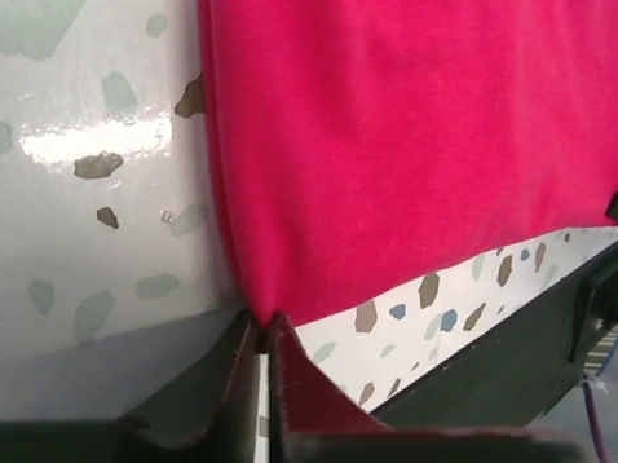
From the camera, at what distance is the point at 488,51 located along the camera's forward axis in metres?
0.17

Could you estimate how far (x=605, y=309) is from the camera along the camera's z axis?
0.39 meters

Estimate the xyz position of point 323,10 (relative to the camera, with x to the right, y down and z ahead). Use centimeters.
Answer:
(0.4, -5.5, 12.7)

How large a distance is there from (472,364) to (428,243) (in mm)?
128

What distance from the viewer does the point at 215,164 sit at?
12.7 centimetres

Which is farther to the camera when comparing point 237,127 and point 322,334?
point 322,334

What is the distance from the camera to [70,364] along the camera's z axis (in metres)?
0.12

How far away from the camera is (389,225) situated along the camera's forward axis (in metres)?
0.16

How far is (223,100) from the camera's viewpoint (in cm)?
11.9

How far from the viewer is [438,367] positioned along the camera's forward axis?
0.25 m

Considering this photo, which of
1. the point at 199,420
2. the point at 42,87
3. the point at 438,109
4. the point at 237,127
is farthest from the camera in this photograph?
the point at 438,109

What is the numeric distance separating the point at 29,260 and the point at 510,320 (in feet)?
0.86

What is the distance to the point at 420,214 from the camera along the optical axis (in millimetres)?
170

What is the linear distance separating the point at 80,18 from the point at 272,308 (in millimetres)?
86

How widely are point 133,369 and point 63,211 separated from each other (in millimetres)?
48

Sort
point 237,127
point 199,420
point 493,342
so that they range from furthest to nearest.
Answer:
point 493,342 → point 237,127 → point 199,420

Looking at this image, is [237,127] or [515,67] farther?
[515,67]

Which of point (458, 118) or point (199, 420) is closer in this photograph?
point (199, 420)

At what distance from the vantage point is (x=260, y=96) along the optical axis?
0.12 m

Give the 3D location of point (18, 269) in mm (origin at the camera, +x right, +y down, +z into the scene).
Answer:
(-60, 8, 102)

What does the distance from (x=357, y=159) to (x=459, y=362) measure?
0.521 ft

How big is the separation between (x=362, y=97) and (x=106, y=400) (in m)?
0.11

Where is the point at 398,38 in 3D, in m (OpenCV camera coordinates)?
(0.026, -0.056, 0.149)
